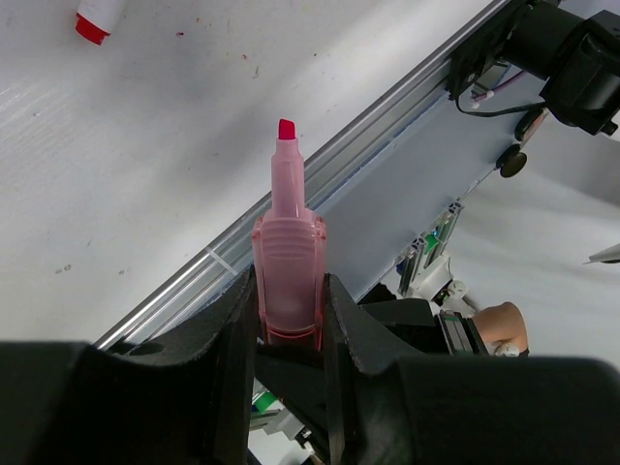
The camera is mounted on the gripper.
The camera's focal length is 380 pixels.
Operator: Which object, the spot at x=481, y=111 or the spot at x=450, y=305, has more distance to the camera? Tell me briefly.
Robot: The spot at x=450, y=305, by depth.
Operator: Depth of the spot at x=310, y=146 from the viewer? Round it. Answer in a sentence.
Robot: I'd say 32 cm.
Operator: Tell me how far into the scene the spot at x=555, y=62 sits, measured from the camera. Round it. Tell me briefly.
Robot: Roughly 38 cm.
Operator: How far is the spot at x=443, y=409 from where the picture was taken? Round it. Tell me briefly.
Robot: Looks like 3 cm.
